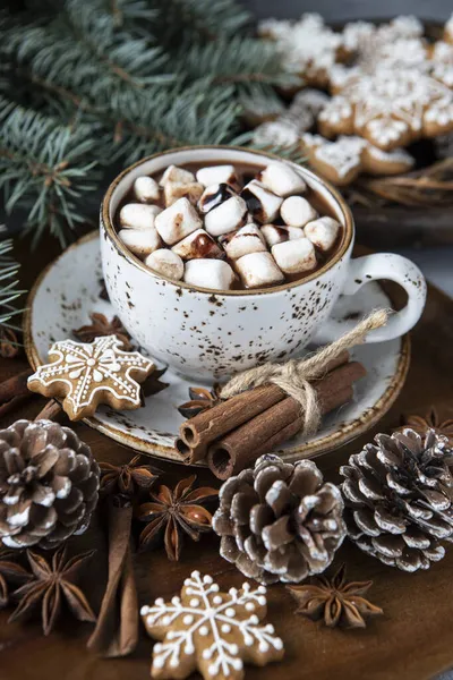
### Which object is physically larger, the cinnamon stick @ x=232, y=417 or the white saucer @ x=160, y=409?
The white saucer wins.

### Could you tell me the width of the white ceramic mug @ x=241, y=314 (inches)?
Maybe 3 in.

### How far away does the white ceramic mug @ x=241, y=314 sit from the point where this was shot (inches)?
I'd say 16 in.

